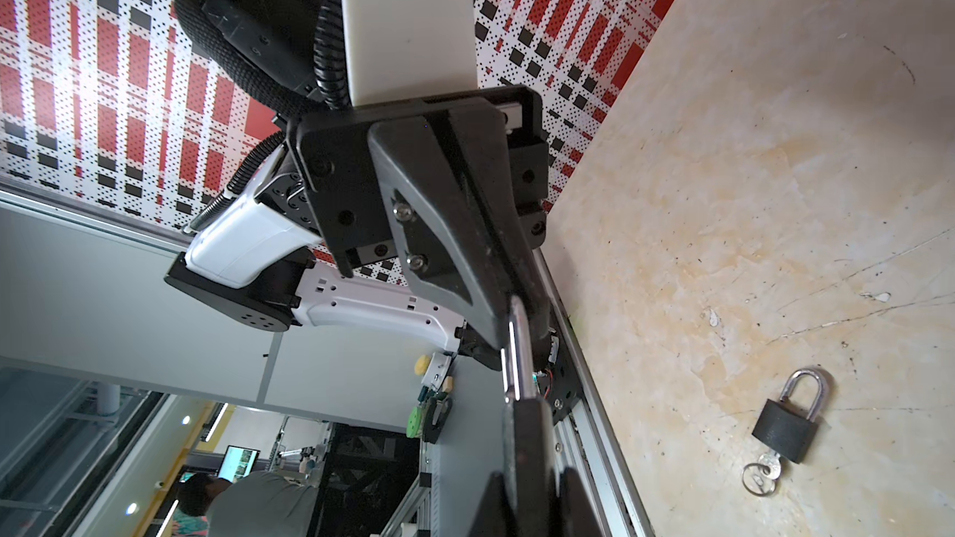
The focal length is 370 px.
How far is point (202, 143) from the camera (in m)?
0.60
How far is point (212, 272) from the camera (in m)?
0.36
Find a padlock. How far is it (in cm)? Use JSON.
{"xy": [784, 431], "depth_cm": 25.3}
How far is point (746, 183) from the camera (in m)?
0.35
